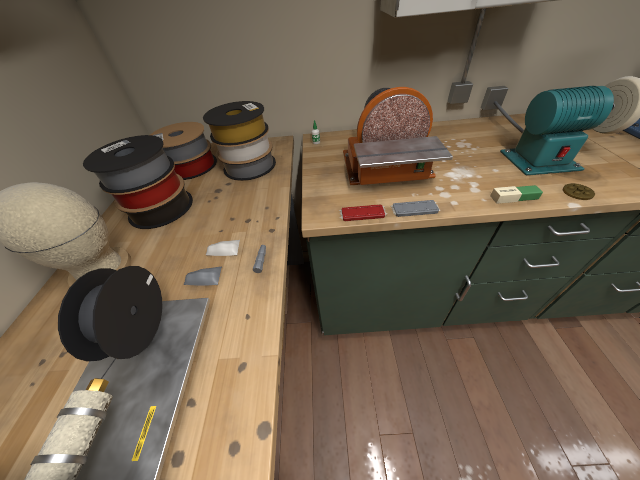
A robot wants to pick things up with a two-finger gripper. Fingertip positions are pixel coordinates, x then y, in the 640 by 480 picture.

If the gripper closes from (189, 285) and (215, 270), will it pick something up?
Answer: No

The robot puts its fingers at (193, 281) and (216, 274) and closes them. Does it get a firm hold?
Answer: No

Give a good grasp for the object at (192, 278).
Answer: [[198, 291], [210, 265]]

